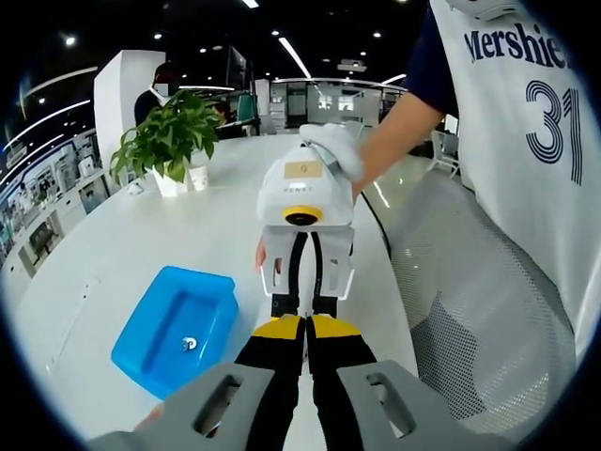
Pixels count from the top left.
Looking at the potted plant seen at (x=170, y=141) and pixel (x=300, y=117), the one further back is pixel (x=300, y=117).
